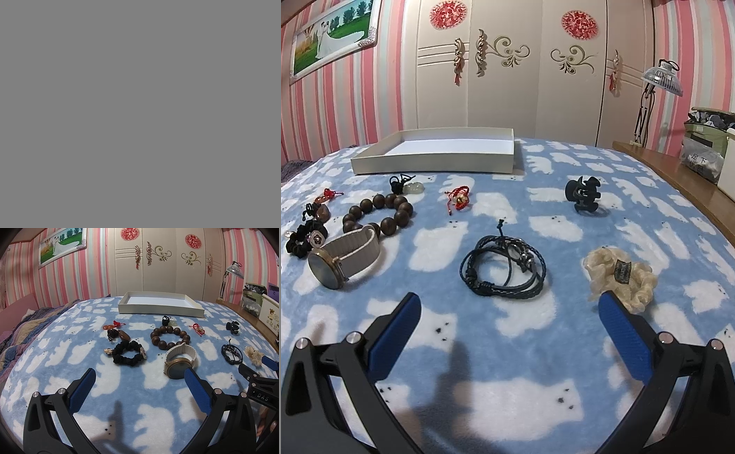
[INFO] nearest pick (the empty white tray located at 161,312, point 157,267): The empty white tray located at 161,312.
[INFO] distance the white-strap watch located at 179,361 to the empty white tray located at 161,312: 25.2 cm.
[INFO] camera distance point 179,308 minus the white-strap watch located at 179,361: 20.0 cm.
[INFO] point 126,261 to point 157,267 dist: 36.2 cm.
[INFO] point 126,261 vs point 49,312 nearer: Point 126,261.
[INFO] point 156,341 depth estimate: 23.1 cm.
